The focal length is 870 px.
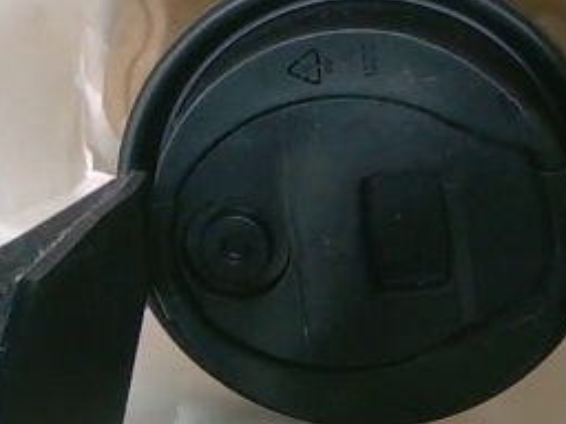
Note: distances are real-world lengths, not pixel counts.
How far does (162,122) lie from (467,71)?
53mm

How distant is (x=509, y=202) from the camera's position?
0.137 m

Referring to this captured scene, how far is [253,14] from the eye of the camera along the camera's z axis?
0.143m

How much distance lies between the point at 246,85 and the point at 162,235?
0.030 meters

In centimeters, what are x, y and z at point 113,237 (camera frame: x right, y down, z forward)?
(-2.4, 0.3, 12.8)

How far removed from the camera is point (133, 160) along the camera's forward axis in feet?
0.503

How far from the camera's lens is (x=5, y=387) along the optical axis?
95 millimetres

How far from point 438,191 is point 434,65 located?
0.068 feet

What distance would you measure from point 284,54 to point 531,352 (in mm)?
64

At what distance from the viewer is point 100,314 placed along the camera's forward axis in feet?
0.403

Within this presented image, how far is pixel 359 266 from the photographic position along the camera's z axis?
14.5 centimetres

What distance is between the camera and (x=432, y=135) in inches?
5.32

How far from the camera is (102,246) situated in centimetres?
12.4

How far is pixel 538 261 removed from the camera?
140 mm

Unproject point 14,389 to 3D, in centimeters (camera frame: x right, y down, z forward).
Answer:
(-2.8, 1.8, 9.8)

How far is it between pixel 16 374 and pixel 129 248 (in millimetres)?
39

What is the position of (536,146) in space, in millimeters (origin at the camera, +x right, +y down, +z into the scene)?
(40, -10, 133)

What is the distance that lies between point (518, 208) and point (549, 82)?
2.2cm
